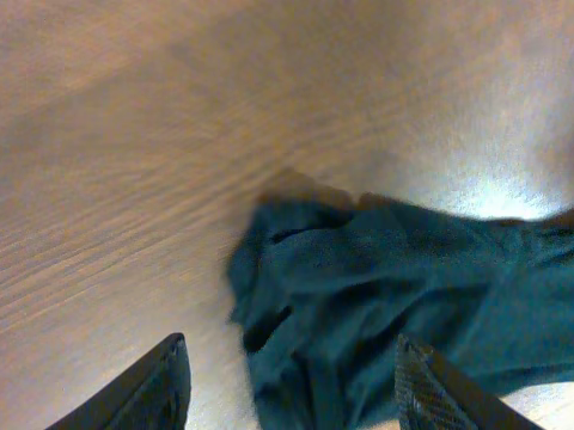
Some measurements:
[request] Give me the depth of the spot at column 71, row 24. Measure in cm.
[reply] Depth: 22.2 centimeters.
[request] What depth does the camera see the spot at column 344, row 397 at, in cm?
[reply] Estimated at 25.6 centimeters.
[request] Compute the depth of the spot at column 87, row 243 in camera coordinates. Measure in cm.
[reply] It's about 23.8 centimeters away.
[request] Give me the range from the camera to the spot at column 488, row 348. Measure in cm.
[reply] 26.4 centimeters.
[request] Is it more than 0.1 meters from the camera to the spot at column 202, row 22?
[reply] Yes.
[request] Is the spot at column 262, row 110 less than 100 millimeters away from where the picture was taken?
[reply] No.
